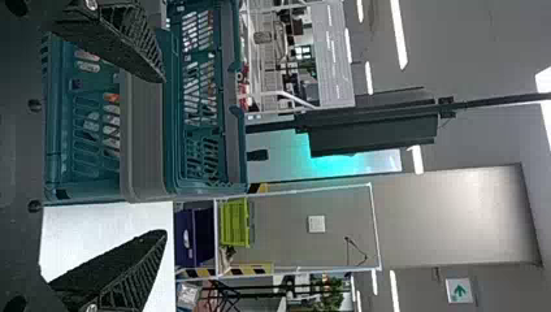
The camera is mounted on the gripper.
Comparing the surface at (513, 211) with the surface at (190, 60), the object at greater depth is the surface at (513, 211).
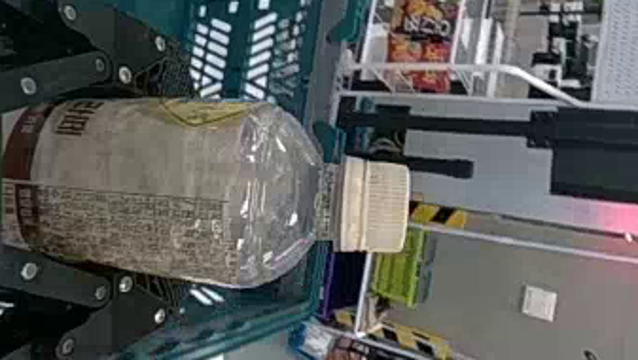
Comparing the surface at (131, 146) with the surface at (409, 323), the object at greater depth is the surface at (409, 323).
